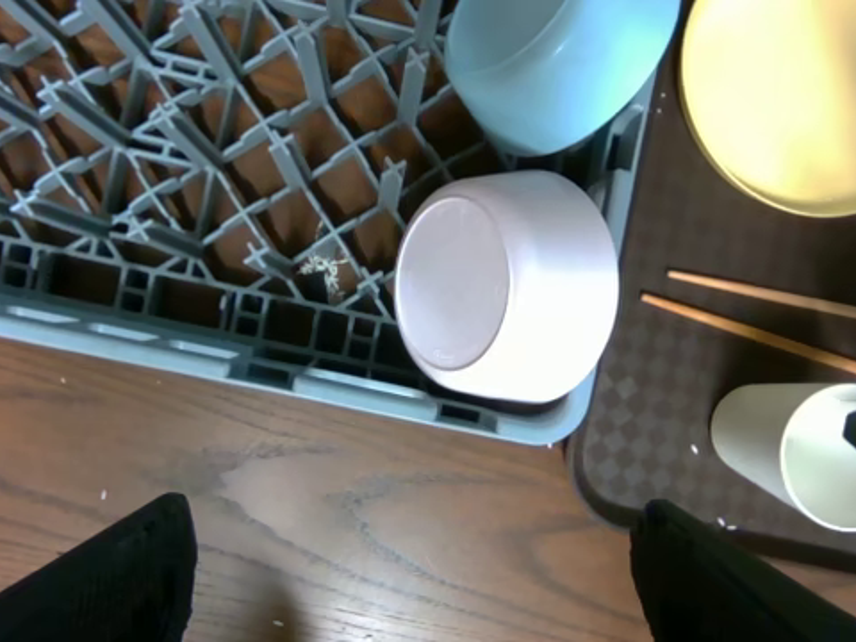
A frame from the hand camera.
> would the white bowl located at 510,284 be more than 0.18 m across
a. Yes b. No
b.
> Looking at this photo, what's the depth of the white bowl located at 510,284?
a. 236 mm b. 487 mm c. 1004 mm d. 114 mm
a.
